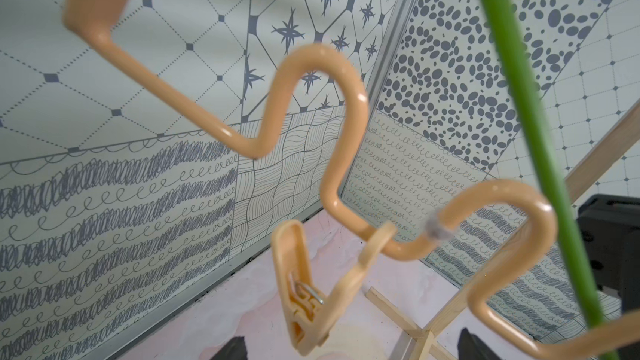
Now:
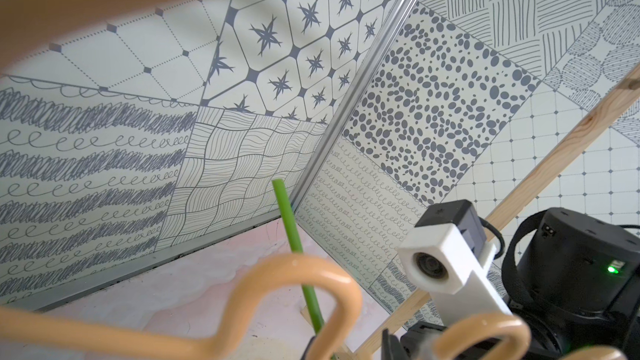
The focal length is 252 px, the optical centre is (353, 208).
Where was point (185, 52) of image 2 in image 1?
[219, 77]
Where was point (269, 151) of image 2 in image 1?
[309, 145]
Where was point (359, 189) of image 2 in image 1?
[402, 162]
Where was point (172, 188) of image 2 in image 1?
[232, 204]
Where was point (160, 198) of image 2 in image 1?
[224, 214]
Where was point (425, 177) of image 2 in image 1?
[475, 137]
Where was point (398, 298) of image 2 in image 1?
[462, 269]
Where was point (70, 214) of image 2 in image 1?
[160, 246]
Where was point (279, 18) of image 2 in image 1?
[298, 9]
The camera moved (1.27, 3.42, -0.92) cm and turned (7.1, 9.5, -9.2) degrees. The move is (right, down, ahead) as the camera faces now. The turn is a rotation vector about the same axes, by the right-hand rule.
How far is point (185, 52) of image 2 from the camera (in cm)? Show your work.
Same point in image 1: (219, 77)
Lens distortion: small, but non-square pixels can throw off triangulation
Depth by eye ≈ 28.8 cm
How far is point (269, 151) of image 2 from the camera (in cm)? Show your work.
Same point in image 1: (309, 145)
Lens distortion: small
Corrected for the turn = (309, 145) rotated by (-7.1, -9.5, 9.2) degrees = (275, 166)
Disparity in y = 166 - 151 = 15 px
Pixels from centre = 166 - 208 = -42 px
Depth = (focal length * move down - pixels from centre * move ahead) / disparity = (252 * 3.42 - (-42) * (-0.92)) / 15 = (861.84 - 38.64) / 15 = 823.2 / 15 = 54.9 cm
